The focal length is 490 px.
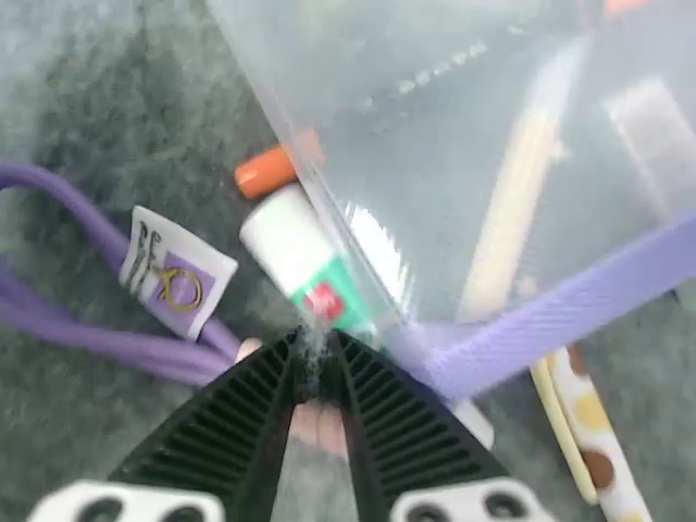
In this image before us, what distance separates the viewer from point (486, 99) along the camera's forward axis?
143 millimetres

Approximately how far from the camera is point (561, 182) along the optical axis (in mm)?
141

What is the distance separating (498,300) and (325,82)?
0.265 ft

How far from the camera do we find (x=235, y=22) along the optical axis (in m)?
0.15

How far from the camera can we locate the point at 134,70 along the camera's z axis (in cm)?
14.6

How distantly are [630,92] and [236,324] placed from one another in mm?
132

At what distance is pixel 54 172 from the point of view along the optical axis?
144 millimetres

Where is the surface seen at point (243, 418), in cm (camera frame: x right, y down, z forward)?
(-2.2, 3.0, 9.5)

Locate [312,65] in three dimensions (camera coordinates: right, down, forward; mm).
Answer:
(-14, -58, 144)

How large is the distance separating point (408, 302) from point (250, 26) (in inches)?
3.69

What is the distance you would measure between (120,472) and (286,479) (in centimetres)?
6.9

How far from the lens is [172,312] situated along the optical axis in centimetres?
13.5

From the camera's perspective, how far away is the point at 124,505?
70 millimetres

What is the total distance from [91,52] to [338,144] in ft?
0.26

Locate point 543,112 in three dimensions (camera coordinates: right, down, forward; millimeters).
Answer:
(53, -43, 142)

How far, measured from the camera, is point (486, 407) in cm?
13.9

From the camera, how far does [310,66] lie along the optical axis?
144 millimetres
